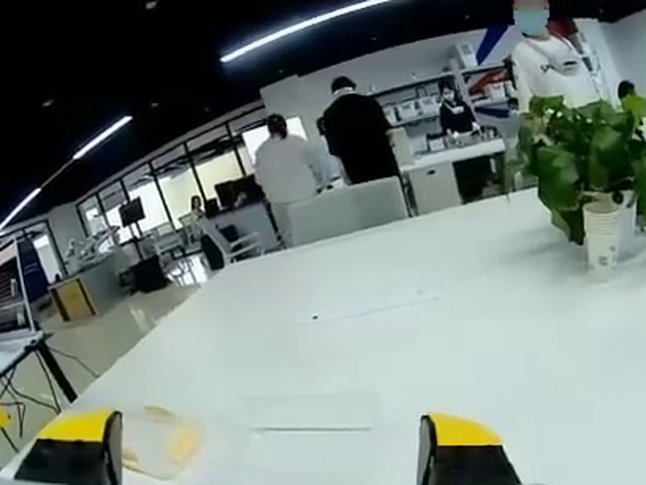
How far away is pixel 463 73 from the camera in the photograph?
3383mm

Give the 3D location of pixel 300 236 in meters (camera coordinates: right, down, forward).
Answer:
(-0.084, -0.020, 1.230)

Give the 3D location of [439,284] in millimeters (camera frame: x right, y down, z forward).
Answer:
(226, 78, 616)

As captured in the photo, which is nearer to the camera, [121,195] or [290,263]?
[290,263]

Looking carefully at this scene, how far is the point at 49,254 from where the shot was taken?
4232mm

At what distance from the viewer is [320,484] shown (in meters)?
0.268

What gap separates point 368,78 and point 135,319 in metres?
4.016

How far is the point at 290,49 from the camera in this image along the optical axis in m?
3.651

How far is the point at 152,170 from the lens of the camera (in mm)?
4337

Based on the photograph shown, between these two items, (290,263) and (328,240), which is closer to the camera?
(290,263)

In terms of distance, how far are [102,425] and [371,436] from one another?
1.022ft

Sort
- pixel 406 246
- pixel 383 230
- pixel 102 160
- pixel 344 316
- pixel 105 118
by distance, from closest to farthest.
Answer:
1. pixel 344 316
2. pixel 406 246
3. pixel 383 230
4. pixel 105 118
5. pixel 102 160

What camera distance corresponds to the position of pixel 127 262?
430.3 centimetres

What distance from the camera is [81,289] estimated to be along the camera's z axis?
12.032 feet

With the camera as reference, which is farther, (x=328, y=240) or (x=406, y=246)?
(x=328, y=240)

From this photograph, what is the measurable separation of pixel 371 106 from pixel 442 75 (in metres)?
2.267

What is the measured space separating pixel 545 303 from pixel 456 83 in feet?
12.680

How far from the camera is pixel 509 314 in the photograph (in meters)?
0.444

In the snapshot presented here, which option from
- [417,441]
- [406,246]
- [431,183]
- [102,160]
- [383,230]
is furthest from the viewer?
[102,160]

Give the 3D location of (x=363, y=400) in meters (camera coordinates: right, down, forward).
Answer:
(0.055, 0.192, 0.380)

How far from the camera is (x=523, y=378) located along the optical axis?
31.7 cm

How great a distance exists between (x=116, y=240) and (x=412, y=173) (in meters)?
4.117

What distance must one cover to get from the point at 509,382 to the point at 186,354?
59.6 centimetres
